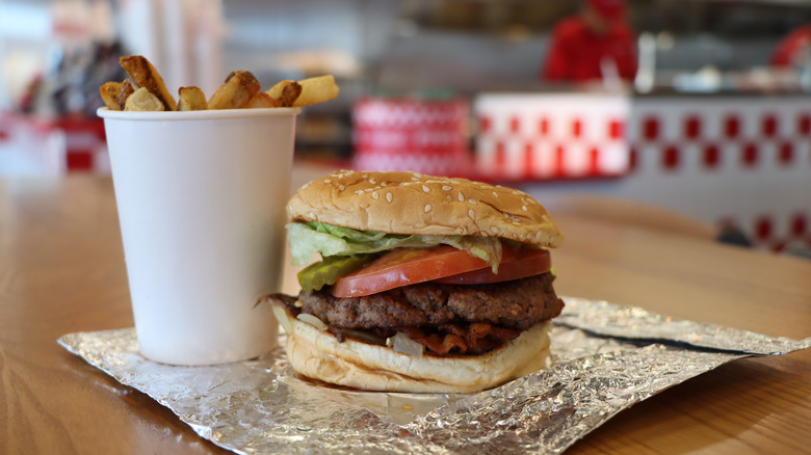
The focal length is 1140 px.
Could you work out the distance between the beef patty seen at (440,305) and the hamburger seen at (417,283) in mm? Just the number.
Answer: 13
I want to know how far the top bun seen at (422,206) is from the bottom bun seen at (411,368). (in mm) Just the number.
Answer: 64
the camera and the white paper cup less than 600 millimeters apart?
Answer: Yes
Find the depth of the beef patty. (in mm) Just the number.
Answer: 460
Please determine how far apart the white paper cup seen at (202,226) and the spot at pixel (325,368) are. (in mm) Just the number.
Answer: 76
